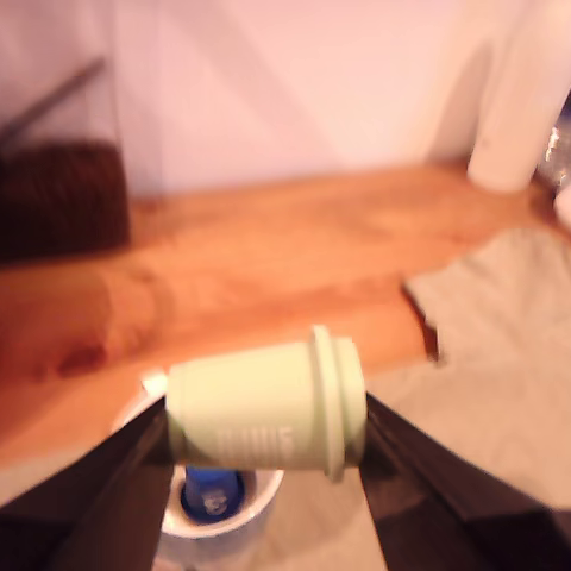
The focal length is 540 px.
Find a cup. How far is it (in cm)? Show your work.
Location: (281, 407)
Edges: (167, 403), (365, 403)
Span in pixels = 365 - 167 = 198 px
Physical span ≈ 4.2 cm
Distance = focal length * physical span / span in pixels = 540 * 4.2 / 198 = 11.5 cm
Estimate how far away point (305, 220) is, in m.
0.547
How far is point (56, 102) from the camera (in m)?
0.462
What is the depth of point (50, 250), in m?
0.467
